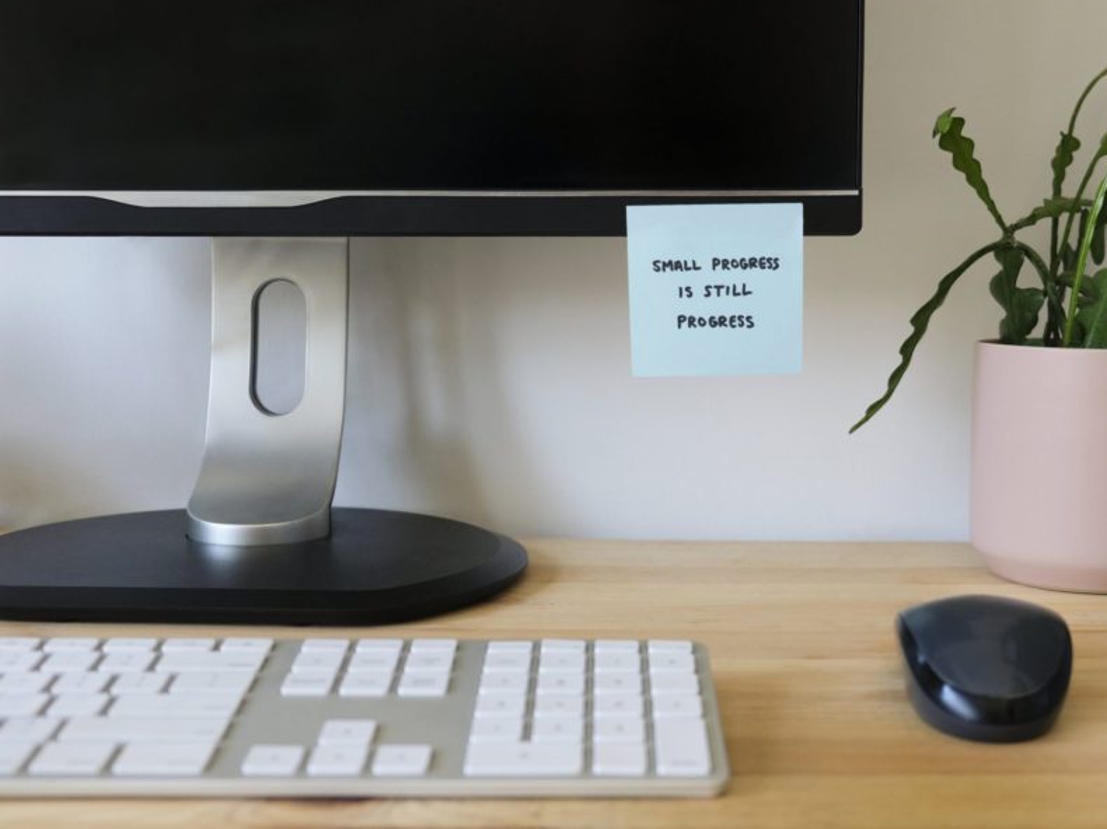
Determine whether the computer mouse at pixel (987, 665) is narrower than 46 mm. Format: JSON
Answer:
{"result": false}
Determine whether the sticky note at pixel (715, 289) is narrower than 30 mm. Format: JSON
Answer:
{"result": false}
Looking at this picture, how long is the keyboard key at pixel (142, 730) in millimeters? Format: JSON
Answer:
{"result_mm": 56}
